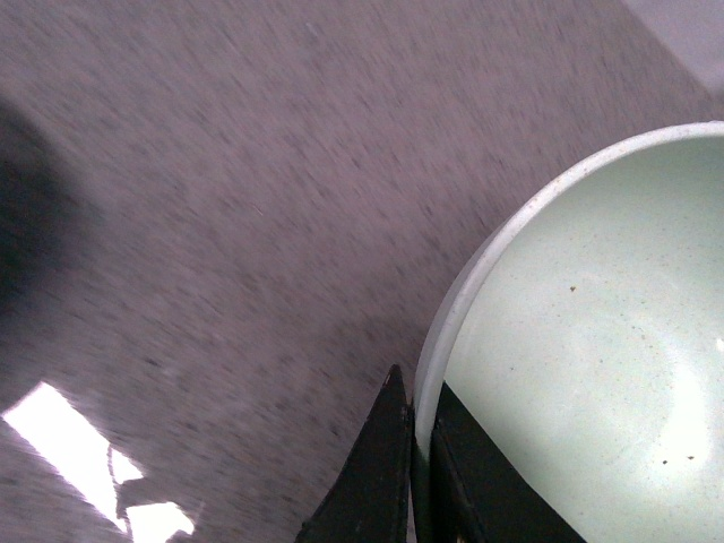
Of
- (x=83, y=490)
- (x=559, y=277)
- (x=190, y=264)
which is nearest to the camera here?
(x=559, y=277)

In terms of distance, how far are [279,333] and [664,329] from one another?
139 mm

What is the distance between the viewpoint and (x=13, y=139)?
185mm

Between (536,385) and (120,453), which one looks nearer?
(536,385)

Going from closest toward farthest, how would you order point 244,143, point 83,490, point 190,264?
point 83,490 → point 190,264 → point 244,143

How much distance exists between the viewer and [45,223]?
0.179 metres

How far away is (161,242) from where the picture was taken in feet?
0.620

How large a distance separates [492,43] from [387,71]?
8.0cm

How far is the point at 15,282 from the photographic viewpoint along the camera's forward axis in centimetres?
17.0

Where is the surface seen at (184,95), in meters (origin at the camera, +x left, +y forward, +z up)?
(0.084, 0.212, 0.086)

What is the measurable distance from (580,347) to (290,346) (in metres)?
0.111

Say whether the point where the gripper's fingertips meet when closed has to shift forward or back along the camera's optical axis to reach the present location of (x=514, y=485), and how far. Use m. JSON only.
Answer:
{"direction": "back", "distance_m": 0.034}

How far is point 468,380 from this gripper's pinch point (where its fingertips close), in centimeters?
3.1

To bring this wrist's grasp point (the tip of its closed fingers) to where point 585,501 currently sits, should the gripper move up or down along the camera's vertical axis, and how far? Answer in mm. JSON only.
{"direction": "down", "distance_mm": 46}

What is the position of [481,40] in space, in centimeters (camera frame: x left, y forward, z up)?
(-7.3, 27.6, 14.6)

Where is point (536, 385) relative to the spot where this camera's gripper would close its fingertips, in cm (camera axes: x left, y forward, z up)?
(-4.3, 3.1, -0.9)

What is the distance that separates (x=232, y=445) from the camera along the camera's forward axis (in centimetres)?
17.3

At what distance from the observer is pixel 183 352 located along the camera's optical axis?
17.8 cm

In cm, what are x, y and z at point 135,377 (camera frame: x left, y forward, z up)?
(8.7, 17.1, -3.8)

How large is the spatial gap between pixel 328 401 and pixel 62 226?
0.424ft

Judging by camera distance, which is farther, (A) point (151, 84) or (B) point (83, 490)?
(A) point (151, 84)

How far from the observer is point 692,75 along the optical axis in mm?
320

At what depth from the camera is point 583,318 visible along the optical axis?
0.133 meters

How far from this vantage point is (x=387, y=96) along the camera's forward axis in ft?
0.799

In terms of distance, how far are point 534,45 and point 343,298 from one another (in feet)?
0.707

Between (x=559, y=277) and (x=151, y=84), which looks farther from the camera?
(x=151, y=84)

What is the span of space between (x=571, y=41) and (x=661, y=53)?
3.06 inches
